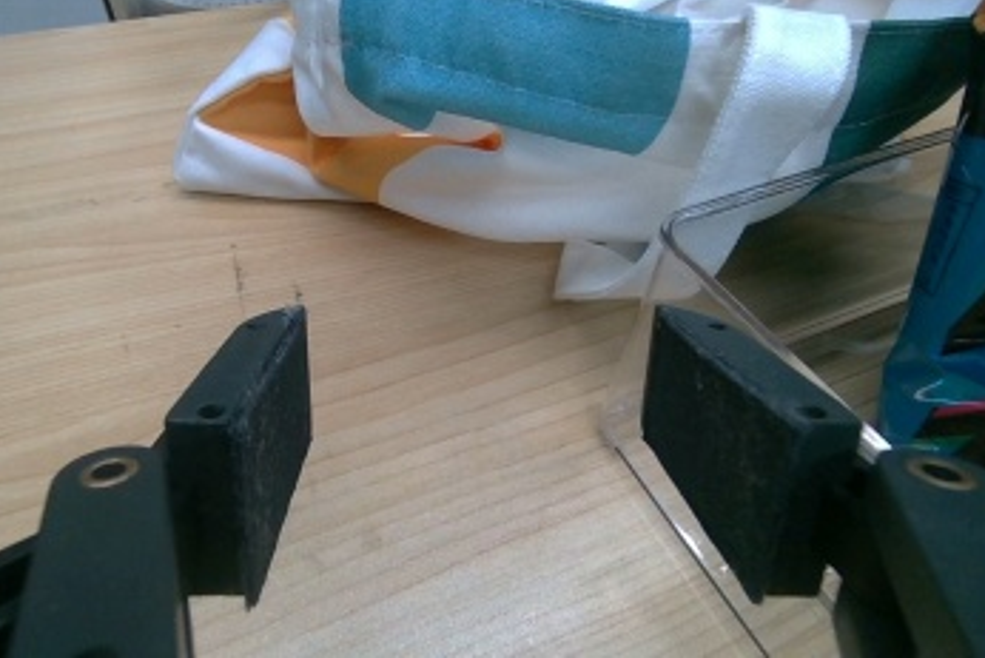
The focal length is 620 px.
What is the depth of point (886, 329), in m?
0.225
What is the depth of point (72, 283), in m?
0.241
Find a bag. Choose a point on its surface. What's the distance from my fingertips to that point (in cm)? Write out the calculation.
Where the fingertips would meet: at (465, 357), depth ≈ 11.4 cm
Bag: at (536, 109), depth ≈ 16.1 cm
Ahead = object depth − fingertip depth = 16.1 − 11.4 = 4.7 cm
Right of the fingertips ≈ 2.3 cm
Down from the fingertips ≈ -6.1 cm
Straight-line distance = √(ahead² + right² + down²) = √(4.7² + 2.3² + (-6.1)²) = 8.0 cm
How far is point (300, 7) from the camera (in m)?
0.222
